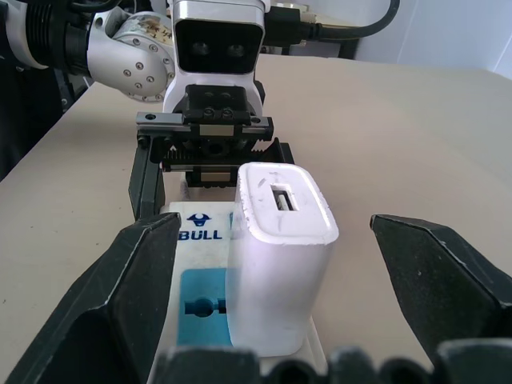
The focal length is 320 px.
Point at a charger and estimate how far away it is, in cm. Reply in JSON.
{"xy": [280, 256], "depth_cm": 8.4}
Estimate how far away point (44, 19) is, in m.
0.235
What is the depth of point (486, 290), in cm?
6.0
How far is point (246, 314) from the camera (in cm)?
9.1
